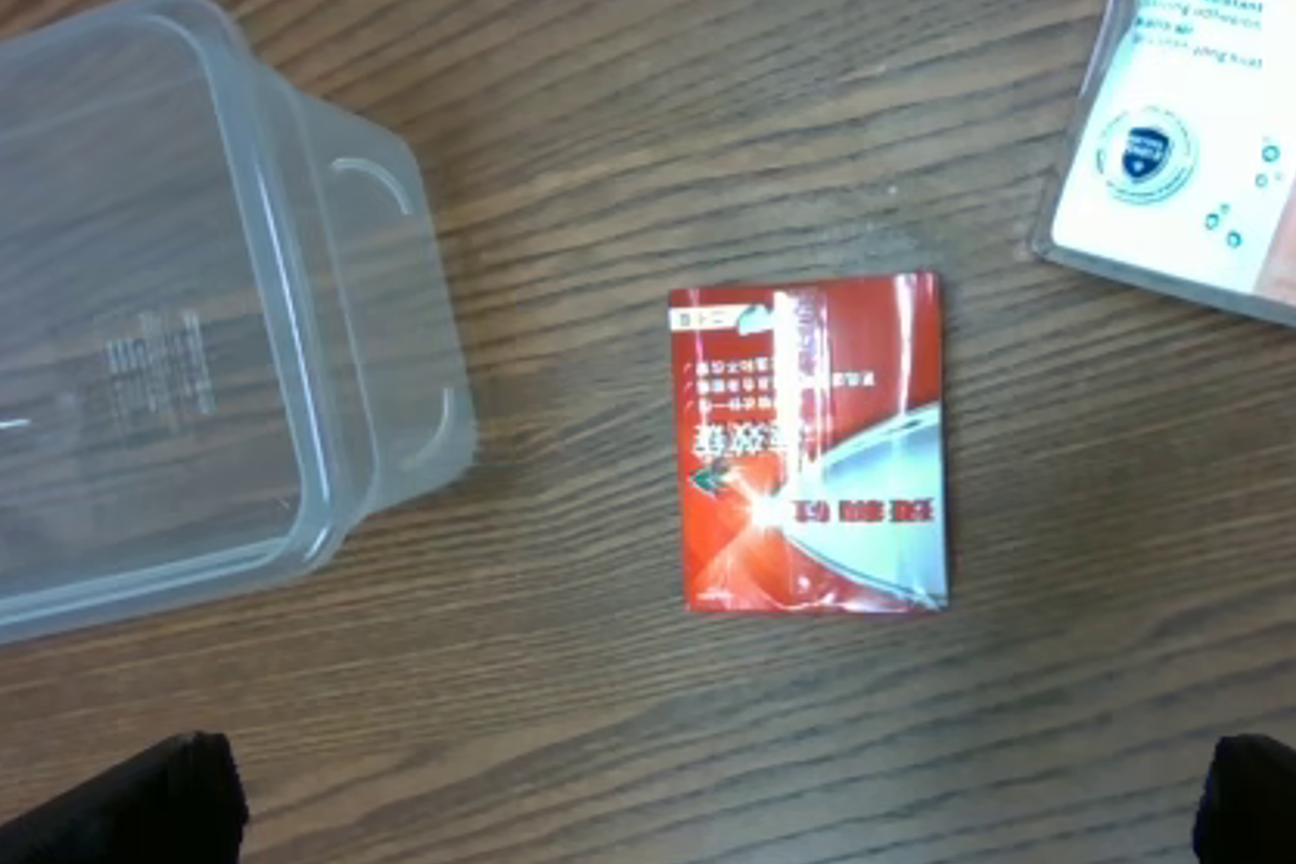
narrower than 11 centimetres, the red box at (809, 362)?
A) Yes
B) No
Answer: A
